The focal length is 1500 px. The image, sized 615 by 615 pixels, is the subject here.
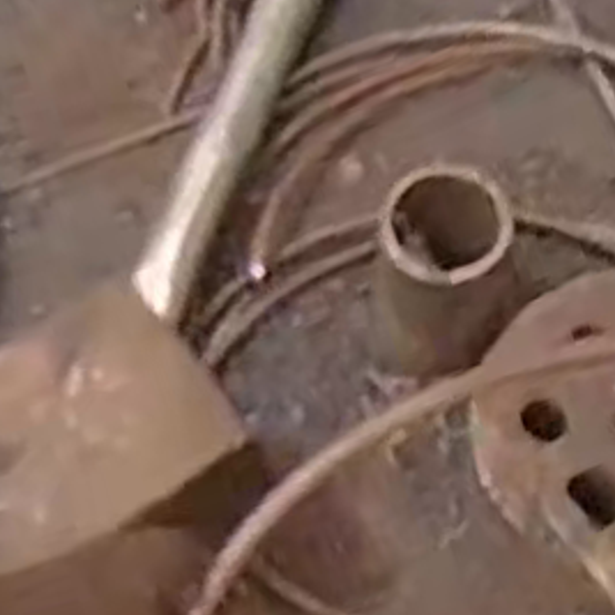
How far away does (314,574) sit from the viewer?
50.3cm

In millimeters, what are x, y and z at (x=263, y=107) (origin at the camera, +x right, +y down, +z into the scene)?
(-16, -72, 553)

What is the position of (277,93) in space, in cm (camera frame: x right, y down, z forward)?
(-1.1, -7.8, 55.7)

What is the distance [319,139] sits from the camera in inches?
22.08

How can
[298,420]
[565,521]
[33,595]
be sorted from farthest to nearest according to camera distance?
[298,420]
[565,521]
[33,595]

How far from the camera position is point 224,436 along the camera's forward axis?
1.274 feet

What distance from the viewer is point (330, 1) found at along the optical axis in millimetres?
581

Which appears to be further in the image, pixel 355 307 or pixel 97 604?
pixel 355 307

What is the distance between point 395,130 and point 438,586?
176 mm

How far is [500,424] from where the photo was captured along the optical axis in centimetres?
47.7

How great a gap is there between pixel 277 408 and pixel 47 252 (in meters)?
0.106

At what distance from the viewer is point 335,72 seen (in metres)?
0.569

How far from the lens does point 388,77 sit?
0.571 m

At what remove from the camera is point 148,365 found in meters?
0.395

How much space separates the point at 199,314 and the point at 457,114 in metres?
0.127

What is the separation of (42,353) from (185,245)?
136mm

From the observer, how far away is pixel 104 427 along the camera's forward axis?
38.8 cm

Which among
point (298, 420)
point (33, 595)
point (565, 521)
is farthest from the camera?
point (298, 420)

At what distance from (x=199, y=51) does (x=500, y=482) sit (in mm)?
211

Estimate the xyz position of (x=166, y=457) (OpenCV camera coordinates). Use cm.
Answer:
(-3.6, 3.8, 38.4)

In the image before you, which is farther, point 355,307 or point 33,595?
point 355,307

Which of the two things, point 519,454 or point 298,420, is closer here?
point 519,454

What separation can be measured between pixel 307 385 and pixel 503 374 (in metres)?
0.081
